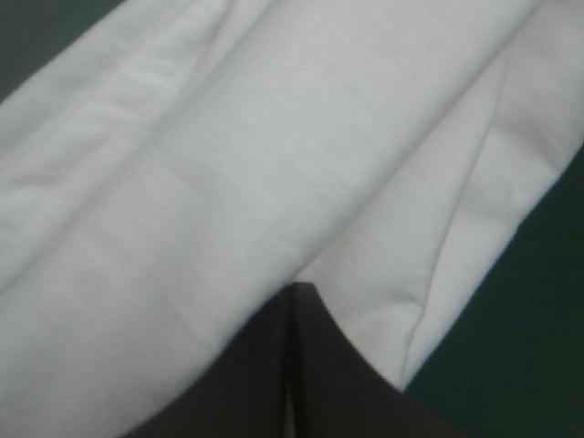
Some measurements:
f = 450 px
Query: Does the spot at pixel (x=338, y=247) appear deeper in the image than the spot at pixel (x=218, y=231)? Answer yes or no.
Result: Yes
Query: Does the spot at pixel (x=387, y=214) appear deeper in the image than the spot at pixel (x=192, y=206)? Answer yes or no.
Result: Yes
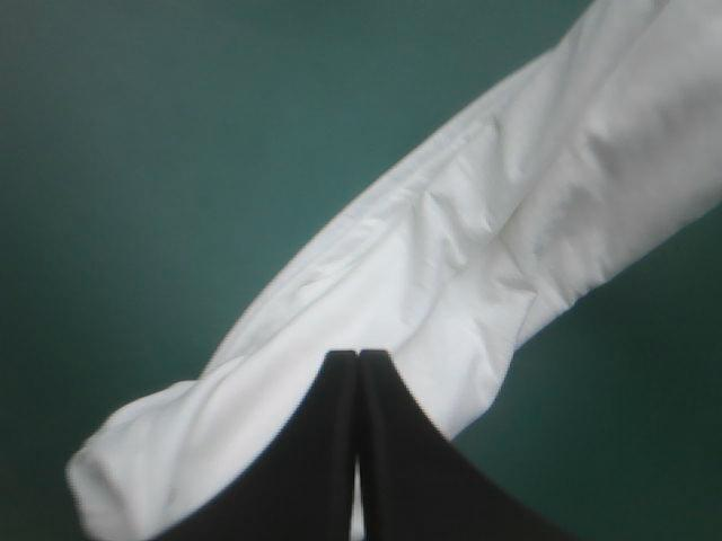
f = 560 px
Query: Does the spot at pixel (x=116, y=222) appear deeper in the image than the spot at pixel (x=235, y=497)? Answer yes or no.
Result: Yes
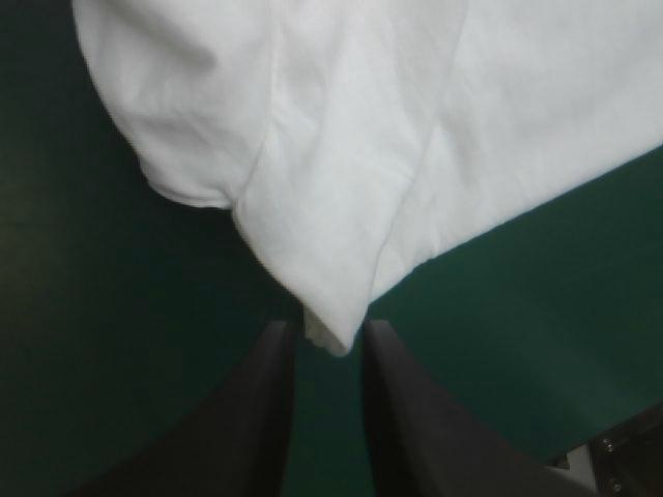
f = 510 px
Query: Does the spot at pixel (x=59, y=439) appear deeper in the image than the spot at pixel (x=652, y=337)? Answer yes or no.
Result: No
